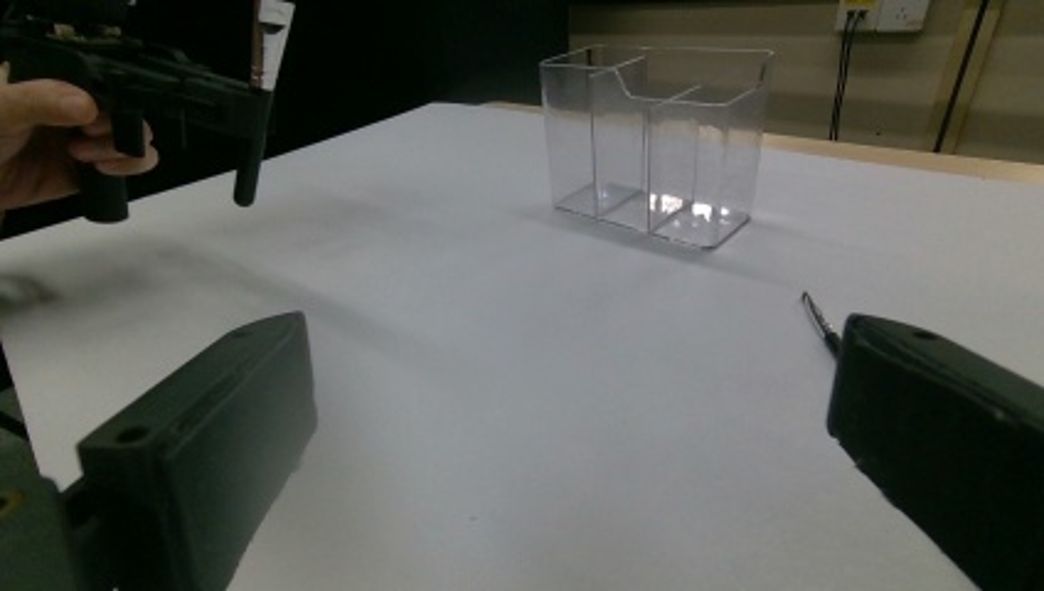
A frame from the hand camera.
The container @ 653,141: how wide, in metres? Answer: Approx. 0.13 metres.
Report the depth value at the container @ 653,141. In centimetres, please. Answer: Approx. 30 centimetres.
